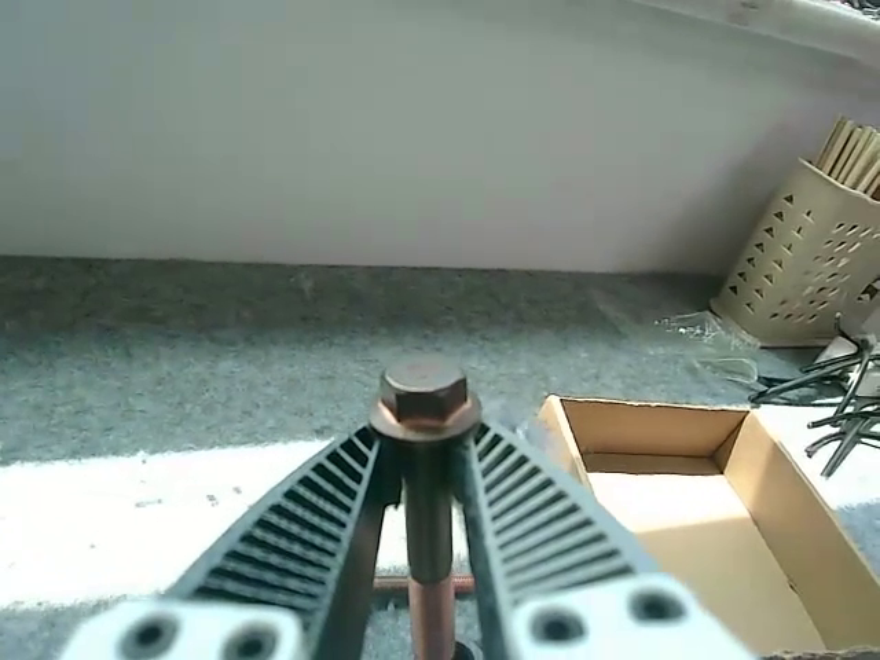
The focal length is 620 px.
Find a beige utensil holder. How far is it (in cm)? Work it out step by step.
Location: (809, 256)
Edge pixels: (761, 339), (854, 191)
Size in the image = √((854 − 761)² + (339 − 191)²) = 175 px
True size ≈ 14.9 cm
Depth = focal length × true size ÷ size in the image = 620 × 14.9 ÷ 175 = 52.8 cm
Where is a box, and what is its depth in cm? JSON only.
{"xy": [644, 429], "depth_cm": 40.4}
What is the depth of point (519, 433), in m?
0.410
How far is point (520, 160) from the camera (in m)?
0.501
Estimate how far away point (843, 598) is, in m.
0.332
